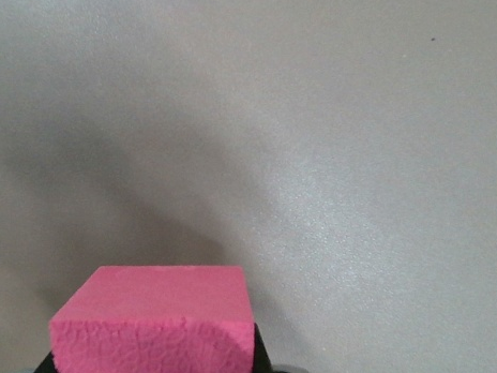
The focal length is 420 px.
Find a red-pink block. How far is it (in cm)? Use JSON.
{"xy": [152, 343], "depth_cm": 11.8}
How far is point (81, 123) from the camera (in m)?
0.20
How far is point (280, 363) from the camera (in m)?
0.20
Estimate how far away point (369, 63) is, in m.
0.19
